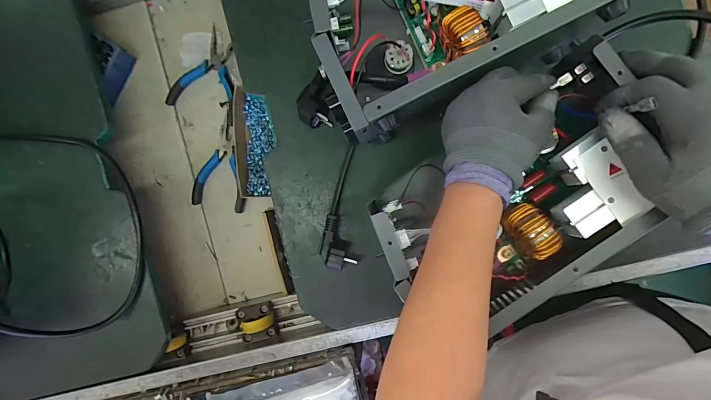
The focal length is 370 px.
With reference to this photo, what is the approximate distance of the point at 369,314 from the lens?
19.64 inches

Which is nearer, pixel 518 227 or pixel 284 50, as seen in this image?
pixel 518 227

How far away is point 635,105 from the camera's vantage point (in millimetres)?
294

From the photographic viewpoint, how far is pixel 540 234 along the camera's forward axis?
1.154 ft

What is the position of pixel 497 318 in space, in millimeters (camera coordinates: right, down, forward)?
(130, 108, 337)

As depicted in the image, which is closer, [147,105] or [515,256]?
[515,256]

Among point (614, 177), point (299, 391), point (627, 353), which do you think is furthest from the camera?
point (299, 391)

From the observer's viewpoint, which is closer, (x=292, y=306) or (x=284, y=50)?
(x=284, y=50)

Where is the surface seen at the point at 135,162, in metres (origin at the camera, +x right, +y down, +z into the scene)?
(-0.357, -0.062, 0.600)

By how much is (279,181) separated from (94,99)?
0.29m

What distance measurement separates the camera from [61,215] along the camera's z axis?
52.9 cm

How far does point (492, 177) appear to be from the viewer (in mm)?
312

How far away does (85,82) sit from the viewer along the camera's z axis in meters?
0.52

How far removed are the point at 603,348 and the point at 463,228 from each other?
143 millimetres

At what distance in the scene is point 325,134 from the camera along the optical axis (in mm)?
489

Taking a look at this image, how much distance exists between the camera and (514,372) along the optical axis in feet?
1.09

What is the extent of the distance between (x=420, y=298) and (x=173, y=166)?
48.0 centimetres

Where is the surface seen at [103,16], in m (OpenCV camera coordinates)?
(-0.387, -0.282, 0.567)

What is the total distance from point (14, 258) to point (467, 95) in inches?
26.36

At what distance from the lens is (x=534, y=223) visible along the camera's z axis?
1.163 feet

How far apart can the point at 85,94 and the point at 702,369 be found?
0.72m

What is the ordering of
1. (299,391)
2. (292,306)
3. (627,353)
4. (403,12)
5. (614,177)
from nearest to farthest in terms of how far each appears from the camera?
1. (627,353)
2. (614,177)
3. (403,12)
4. (299,391)
5. (292,306)
